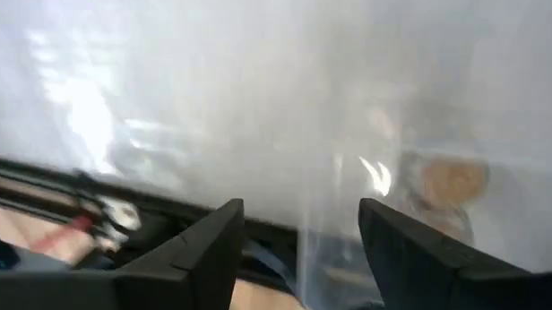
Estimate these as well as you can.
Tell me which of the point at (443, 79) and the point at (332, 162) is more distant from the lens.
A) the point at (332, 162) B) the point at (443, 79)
A

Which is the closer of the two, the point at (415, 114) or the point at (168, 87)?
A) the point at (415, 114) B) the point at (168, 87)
A

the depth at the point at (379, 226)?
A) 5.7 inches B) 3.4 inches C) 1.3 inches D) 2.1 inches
B

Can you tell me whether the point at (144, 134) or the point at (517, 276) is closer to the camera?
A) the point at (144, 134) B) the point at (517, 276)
B

